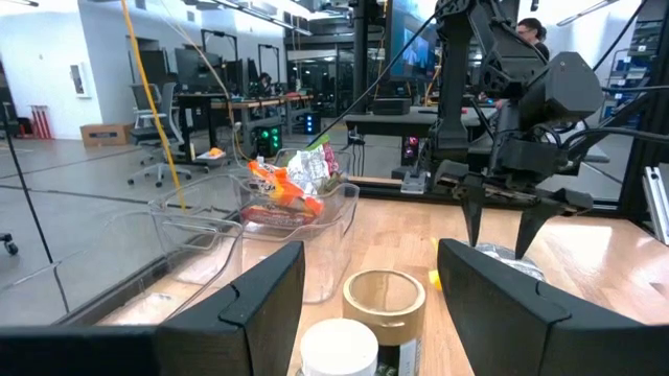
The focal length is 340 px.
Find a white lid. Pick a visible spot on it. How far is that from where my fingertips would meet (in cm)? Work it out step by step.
Where the fingertips would meet: pixel (368, 250), depth ≈ 11.0 cm
White lid: pixel (340, 345), depth ≈ 19.0 cm
Forward = object depth - fingertip depth = 19.0 - 11.0 = 8.0 cm
Right of the fingertips ≈ -0.8 cm
Down from the fingertips ≈ 6.7 cm
Distance = sqrt(forward^2 + right^2 + down^2) = sqrt(8.0^2 + (-0.8)^2 + 6.7^2) = 10.5 cm
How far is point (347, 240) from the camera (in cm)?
56.5
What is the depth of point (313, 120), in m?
5.049
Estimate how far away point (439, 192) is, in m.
0.742
